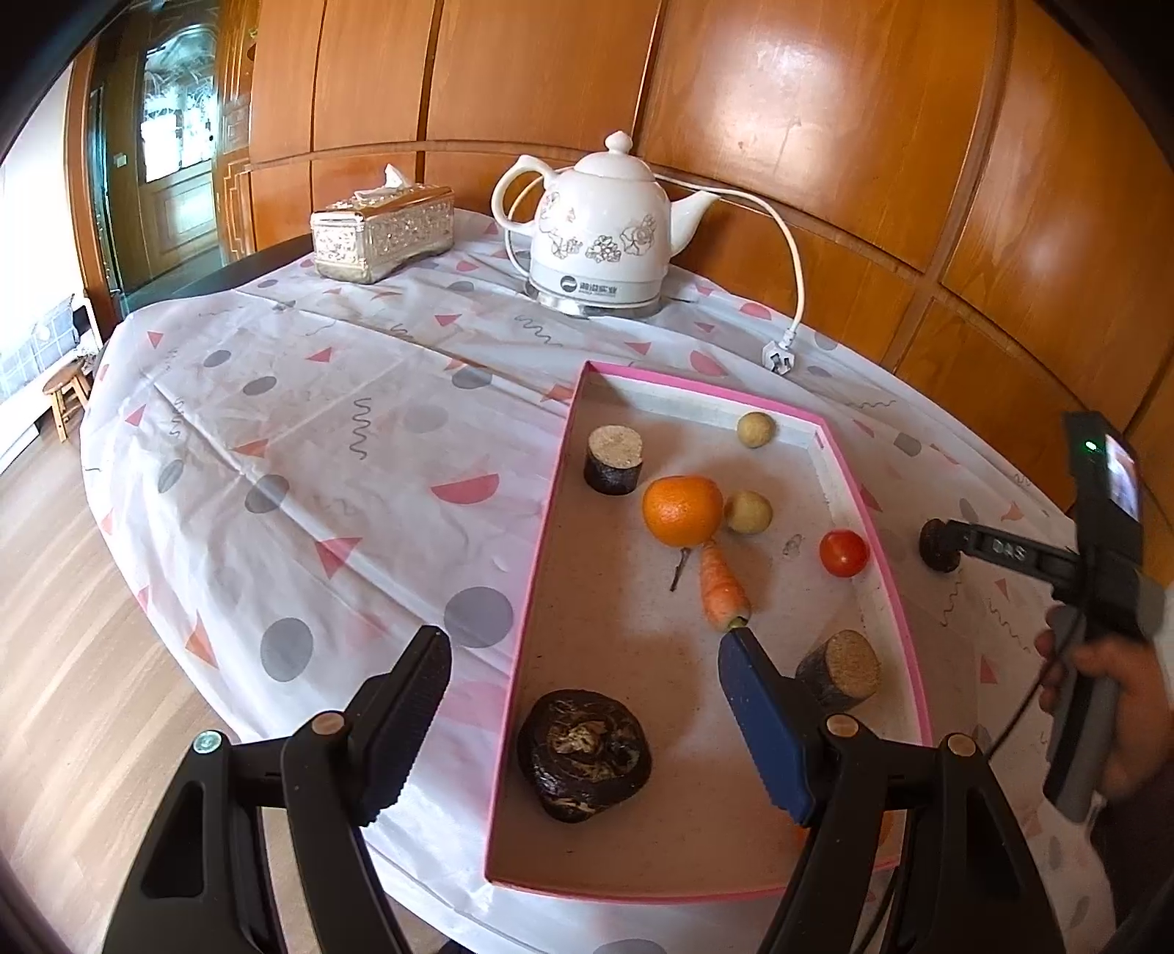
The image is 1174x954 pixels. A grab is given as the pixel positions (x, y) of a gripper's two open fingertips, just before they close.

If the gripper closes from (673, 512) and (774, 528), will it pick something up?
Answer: No

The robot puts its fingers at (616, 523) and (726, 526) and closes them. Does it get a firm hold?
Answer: Yes

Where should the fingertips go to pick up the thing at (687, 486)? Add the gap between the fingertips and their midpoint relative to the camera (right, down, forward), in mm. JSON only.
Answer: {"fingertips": [[608, 539], [730, 518]], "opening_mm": 74, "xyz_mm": [48, 9, 231]}

